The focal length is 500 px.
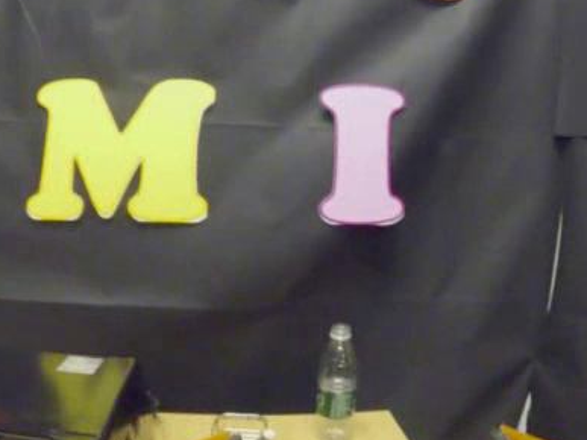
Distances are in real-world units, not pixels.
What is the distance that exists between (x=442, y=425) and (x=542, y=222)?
574 millimetres

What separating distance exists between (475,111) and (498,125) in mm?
61

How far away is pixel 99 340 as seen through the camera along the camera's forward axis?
867mm

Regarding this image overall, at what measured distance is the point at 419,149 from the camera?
0.94 meters

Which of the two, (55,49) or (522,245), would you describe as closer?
(55,49)

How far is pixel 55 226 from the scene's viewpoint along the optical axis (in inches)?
33.93

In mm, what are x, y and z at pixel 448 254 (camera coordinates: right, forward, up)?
(322, 976, -79)

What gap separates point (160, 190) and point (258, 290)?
0.29 metres

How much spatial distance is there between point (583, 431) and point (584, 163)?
652 mm

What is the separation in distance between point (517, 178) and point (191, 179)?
68.0 cm

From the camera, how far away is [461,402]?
981mm

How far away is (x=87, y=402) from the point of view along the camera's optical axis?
465 millimetres

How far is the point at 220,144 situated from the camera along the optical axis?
91.3 cm

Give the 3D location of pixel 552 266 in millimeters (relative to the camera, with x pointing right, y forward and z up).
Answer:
(576, 970, -112)

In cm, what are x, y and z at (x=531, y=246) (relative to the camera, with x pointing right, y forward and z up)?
(51.9, 97.3, -6.1)

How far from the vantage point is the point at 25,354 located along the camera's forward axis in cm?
56.7

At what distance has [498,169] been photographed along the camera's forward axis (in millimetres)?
975

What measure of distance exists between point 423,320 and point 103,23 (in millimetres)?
967

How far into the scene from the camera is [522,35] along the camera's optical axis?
972mm

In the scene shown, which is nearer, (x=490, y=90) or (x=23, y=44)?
(x=23, y=44)

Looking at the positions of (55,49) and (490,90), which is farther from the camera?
(490,90)
